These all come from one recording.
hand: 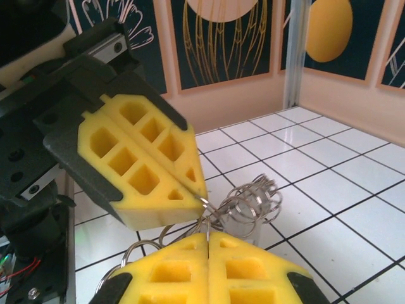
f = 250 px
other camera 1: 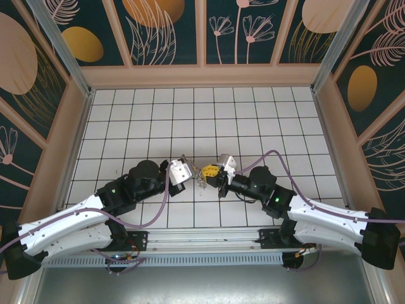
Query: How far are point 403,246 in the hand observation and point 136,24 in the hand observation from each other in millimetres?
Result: 671 mm
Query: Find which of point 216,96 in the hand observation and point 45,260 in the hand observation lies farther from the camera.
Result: point 216,96 in the hand observation
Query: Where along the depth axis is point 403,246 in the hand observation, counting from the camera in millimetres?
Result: 350 mm
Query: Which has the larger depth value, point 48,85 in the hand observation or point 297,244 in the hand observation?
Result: point 297,244 in the hand observation
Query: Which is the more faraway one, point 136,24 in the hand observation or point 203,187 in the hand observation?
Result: point 136,24 in the hand observation
